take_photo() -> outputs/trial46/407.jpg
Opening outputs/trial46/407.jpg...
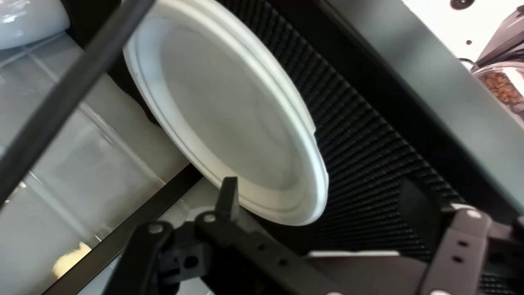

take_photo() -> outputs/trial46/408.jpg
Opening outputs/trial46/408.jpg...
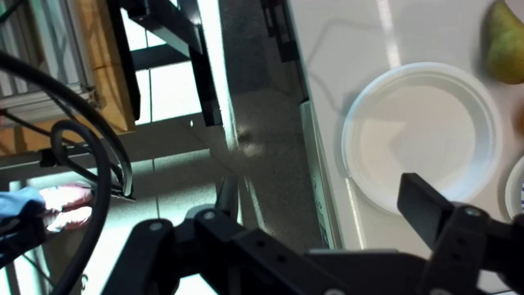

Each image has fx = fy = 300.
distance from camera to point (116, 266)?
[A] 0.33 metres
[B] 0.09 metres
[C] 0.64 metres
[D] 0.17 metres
B
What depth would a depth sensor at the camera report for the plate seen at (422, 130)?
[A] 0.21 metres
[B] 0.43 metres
B
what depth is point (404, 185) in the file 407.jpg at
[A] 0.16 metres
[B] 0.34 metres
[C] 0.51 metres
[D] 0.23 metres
A
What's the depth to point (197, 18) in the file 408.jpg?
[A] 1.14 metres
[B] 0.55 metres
A
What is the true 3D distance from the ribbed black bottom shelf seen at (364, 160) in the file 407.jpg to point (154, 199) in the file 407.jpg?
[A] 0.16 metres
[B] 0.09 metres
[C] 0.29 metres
C
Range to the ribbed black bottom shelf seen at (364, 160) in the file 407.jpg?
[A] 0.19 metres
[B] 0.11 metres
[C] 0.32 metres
A
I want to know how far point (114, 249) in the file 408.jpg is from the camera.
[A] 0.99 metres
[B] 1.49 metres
B
